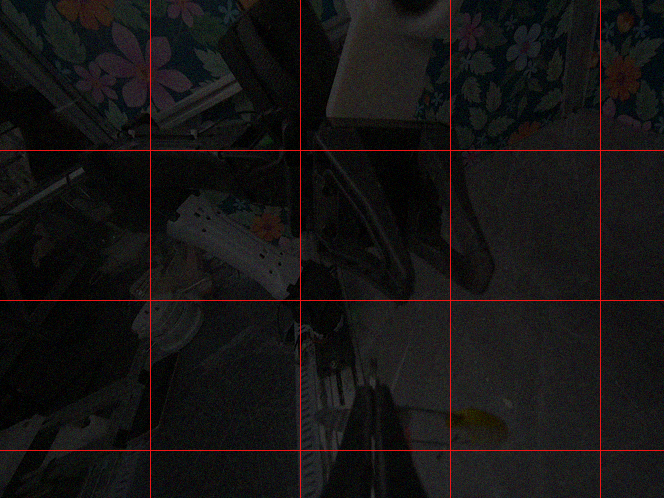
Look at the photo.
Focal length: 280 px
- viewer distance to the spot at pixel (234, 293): 0.787 metres
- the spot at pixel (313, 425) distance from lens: 0.467 metres
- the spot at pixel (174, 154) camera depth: 0.290 metres
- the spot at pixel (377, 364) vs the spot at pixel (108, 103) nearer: The spot at pixel (377, 364)
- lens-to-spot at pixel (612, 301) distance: 0.358 metres
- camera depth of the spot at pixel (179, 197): 0.424 metres
